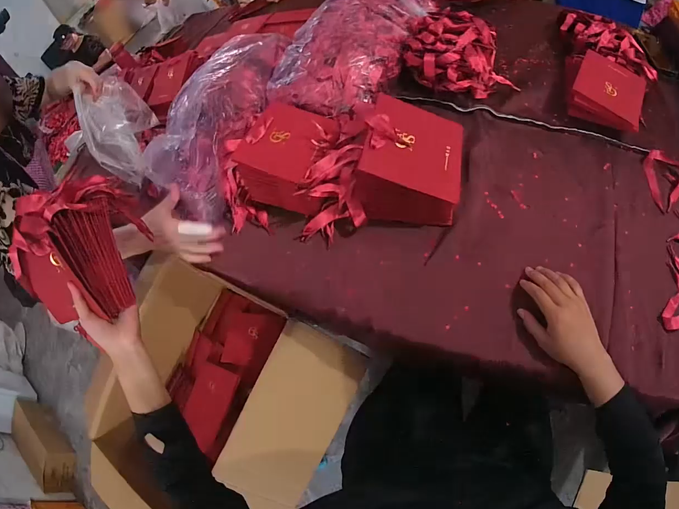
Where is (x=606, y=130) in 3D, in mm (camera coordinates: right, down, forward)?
(464, -212, 425)

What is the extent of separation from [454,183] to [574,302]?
0.758 feet

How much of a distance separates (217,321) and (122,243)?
1.310 ft

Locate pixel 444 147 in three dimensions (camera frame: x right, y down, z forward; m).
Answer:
(0.149, -0.151, 0.449)

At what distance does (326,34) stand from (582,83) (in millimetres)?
483

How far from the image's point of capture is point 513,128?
0.498 metres

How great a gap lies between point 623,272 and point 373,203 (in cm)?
39.2

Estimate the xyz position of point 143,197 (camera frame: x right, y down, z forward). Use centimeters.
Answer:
(-46.4, -12.5, 69.5)

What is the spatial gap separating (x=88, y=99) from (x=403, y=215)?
0.730 metres

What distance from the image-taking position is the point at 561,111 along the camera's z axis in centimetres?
48.6

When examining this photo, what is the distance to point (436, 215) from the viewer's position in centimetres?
45.6

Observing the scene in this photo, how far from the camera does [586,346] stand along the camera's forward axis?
0.309 metres

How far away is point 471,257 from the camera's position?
1.480ft

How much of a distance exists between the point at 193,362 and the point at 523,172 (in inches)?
34.86

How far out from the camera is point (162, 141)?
21.13 inches

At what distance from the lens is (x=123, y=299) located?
368mm

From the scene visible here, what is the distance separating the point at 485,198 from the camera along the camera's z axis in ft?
1.551

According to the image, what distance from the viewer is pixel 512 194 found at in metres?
0.464
